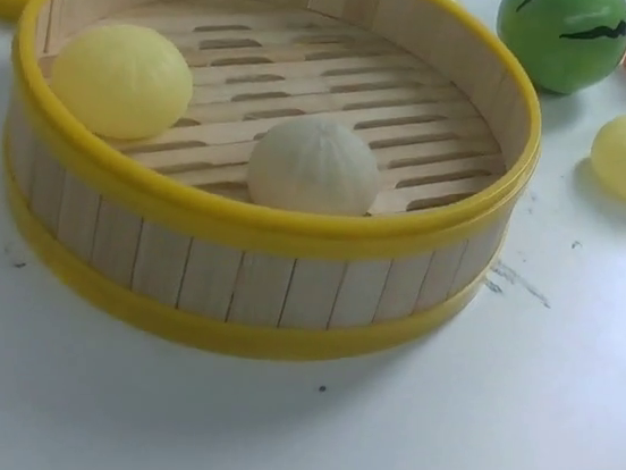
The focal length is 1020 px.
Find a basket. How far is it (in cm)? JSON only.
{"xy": [309, 32], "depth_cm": 51.5}
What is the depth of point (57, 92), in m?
0.386
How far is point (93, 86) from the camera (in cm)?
38.7
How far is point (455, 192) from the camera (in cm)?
43.6
